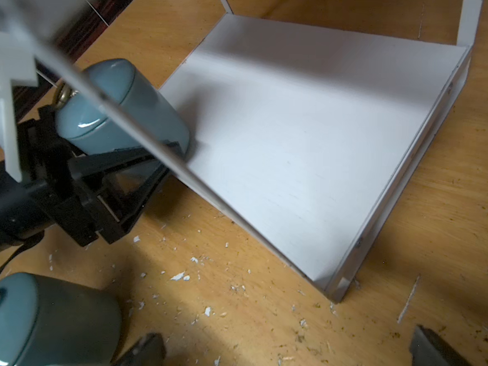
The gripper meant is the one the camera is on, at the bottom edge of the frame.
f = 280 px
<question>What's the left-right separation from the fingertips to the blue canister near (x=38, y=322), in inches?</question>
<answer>6.5 in left</answer>
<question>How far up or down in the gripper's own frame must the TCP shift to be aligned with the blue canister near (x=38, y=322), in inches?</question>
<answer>2.8 in down</answer>
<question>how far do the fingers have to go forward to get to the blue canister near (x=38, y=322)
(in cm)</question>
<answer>approximately 6.6 cm</answer>
